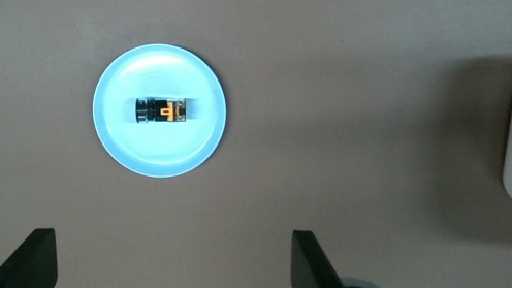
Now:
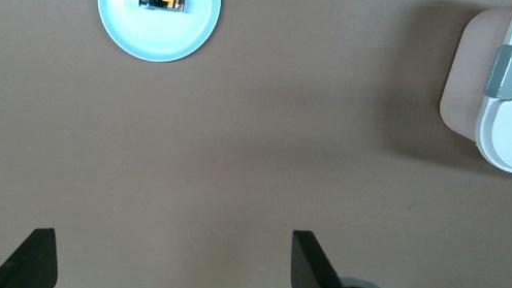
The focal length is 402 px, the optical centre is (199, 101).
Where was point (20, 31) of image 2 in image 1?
[20, 161]
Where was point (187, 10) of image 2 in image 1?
[191, 117]
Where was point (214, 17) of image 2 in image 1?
[221, 119]
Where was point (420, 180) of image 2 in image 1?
[497, 267]
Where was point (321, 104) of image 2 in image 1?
[359, 196]
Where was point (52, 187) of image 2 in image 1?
out of view
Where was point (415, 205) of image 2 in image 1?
out of view
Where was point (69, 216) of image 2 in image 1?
out of view
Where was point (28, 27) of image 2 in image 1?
[28, 156]
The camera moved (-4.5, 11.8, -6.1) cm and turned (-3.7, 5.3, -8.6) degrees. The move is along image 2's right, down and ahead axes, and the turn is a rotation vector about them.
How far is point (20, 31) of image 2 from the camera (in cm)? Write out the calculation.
Match in image 1: (20, 161)
Lens distortion: small
With the camera's turn undone = (20, 161) rotated by (3.7, -5.3, 8.6) degrees = (-31, 106)
Shift in y = 106 - 31 = 75 px
Pixels from centre = 106 - 101 = 5 px
Depth = (focal length × move down - pixels from centre × move ahead) / shift = (402 × 11.8 - 5 × (-6.1)) / 75 = (4743.6 - (-30.5)) / 75 = 4774.1 / 75 = 63.7 cm
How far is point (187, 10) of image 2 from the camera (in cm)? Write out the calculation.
Match in image 1: (191, 117)
Lens distortion: small
With the camera's turn undone = (191, 117) rotated by (3.7, -5.3, 8.6) degrees = (153, 87)
Shift in y = 87 - 10 = 77 px
Pixels from centre = 87 - 101 = -14 px
Depth = (focal length × move down - pixels from centre × move ahead) / shift = (402 × 11.8 - (-14) × (-6.1)) / 77 = (4743.6 - 85.4) / 77 = 4658.2 / 77 = 60.5 cm
